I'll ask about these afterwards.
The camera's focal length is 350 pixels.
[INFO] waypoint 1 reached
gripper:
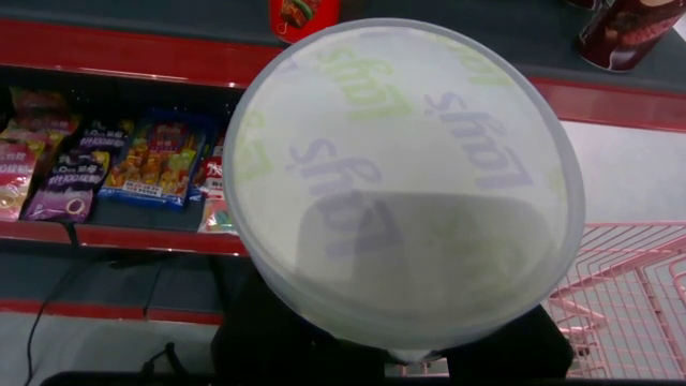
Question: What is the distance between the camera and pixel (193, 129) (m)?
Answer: approximately 0.77 metres

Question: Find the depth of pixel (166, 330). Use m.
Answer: approximately 1.01 metres

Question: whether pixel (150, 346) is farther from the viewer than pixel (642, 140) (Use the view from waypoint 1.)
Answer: no

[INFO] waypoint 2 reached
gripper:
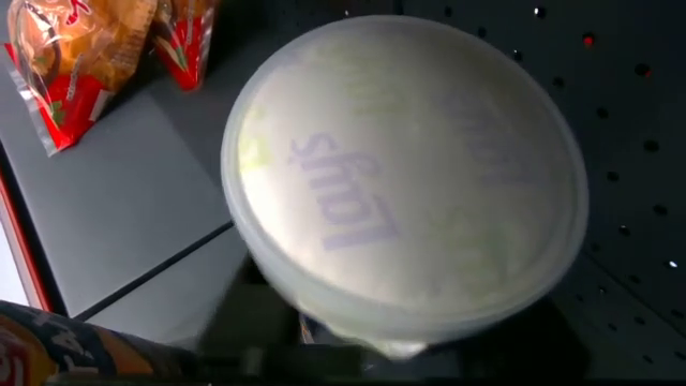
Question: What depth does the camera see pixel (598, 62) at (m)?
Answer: approximately 0.16 metres

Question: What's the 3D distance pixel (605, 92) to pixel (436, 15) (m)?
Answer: approximately 0.11 metres

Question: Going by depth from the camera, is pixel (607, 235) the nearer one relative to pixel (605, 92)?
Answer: no

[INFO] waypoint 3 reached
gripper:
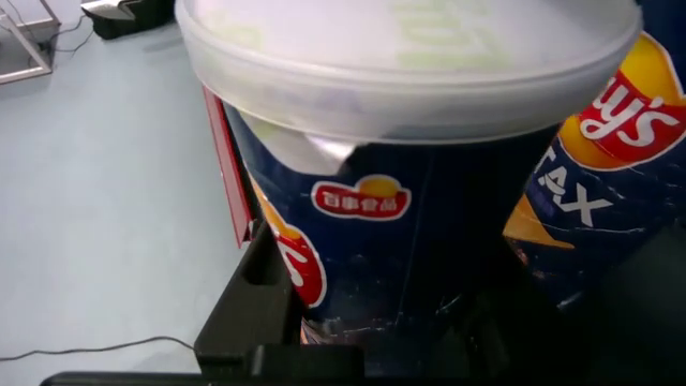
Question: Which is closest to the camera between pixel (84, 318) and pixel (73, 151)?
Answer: pixel (84, 318)

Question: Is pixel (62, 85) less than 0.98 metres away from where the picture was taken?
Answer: no

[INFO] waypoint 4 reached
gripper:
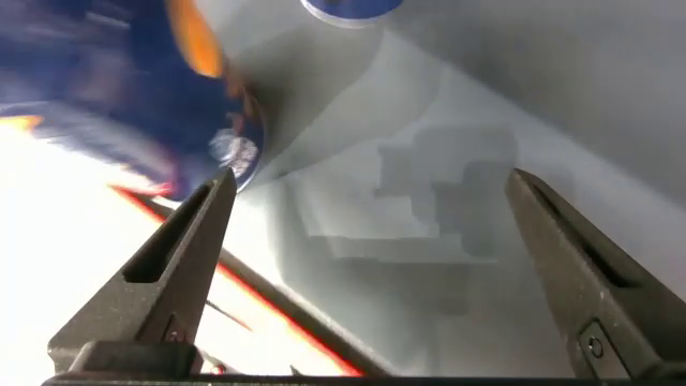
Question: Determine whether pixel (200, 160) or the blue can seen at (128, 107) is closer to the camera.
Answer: the blue can seen at (128, 107)

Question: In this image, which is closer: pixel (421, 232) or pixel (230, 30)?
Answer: pixel (421, 232)

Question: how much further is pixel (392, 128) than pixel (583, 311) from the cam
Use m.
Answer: approximately 0.09 metres

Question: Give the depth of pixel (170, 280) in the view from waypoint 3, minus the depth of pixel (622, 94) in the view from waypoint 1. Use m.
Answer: 0.84 metres

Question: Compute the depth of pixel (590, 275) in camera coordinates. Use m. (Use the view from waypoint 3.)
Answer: approximately 0.17 metres

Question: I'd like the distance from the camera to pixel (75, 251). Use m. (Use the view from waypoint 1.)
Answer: approximately 1.03 metres

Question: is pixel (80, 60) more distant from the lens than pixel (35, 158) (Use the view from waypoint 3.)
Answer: yes

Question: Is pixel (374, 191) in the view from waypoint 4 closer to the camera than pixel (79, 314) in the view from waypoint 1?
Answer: yes

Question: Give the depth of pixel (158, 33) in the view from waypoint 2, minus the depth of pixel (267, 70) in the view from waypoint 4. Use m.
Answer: 0.15 metres

